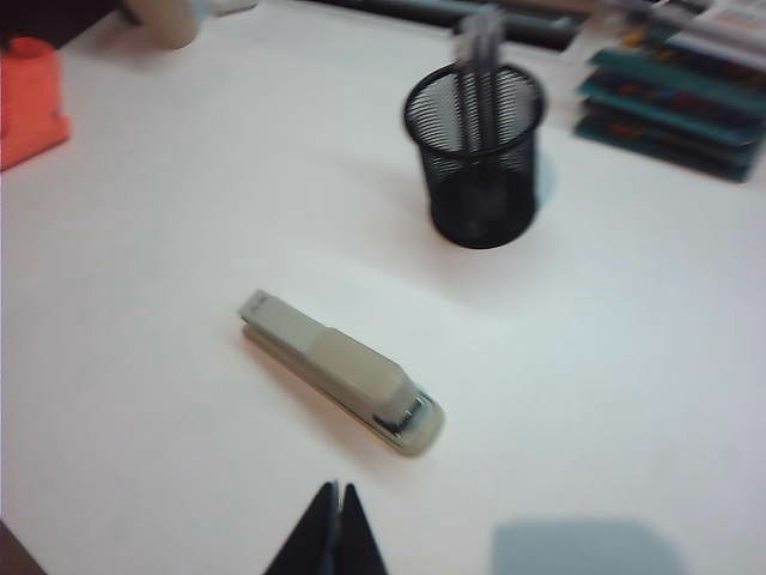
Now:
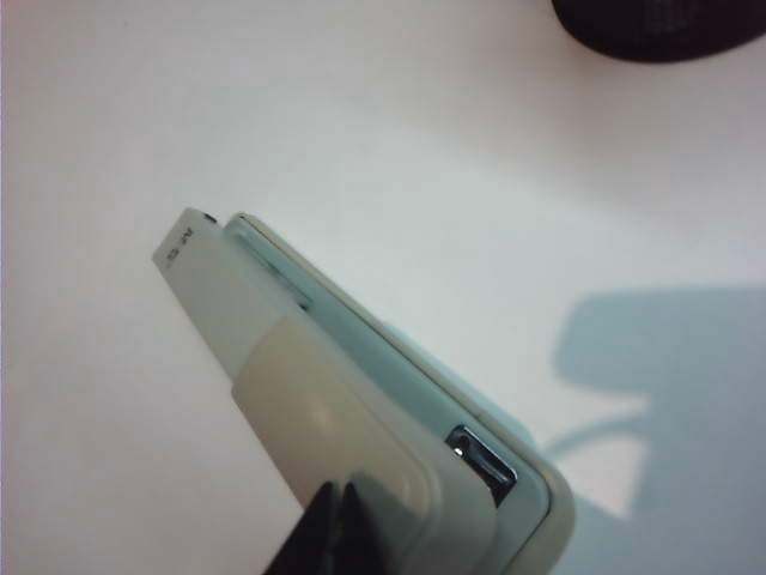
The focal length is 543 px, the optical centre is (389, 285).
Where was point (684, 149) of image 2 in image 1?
[490, 290]
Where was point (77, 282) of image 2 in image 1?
[159, 340]
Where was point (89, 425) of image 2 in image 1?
[174, 419]
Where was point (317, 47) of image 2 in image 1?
[326, 229]
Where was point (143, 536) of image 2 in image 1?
[220, 472]
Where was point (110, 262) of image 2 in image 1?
[187, 329]
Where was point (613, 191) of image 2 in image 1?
[465, 304]
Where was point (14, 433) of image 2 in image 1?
[106, 431]
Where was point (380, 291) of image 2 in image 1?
[364, 342]
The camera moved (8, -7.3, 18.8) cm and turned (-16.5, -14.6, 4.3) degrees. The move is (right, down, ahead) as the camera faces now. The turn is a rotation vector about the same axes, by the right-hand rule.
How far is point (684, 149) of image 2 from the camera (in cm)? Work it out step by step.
In image 1: (490, 290)
Lens distortion: small
With the camera's turn undone = (490, 290) rotated by (16.5, 14.6, -4.3) degrees = (647, 107)
Parallax in y = 107 - 149 = -42 px
Pixels from centre = 107 - 285 = -178 px
Depth = (focal length * move down - pixels from centre * move ahead) / parallax = (543 * (-7.3) - (-178) * 18.8) / (-42) = (-3963.9 - (-3346.4)) / (-42) = -617.5 / (-42) = 14.7 cm
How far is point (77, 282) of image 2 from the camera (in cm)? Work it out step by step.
In image 1: (159, 340)
Lens distortion: small
With the camera's turn undone = (159, 340) rotated by (16.5, 14.6, -4.3) degrees = (307, 194)
Parallax in x = 307 - 77 = 230 px
Pixels from centre = 307 - 389 = -82 px
Depth = (focal length * move right - pixels from centre * move ahead) / parallax = (543 * 8 - (-82) * 18.8) / 230 = (4344 - (-1541.6)) / 230 = 5885.6 / 230 = 25.6 cm
